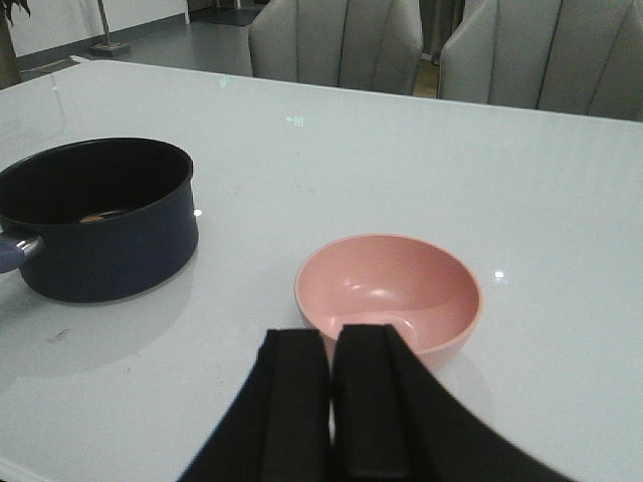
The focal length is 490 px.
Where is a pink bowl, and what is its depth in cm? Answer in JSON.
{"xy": [400, 281], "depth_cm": 41.3}
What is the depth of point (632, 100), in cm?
102.6
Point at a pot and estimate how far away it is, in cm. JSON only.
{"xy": [98, 223], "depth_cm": 37.3}
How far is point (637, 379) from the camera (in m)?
0.356
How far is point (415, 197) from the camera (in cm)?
58.0
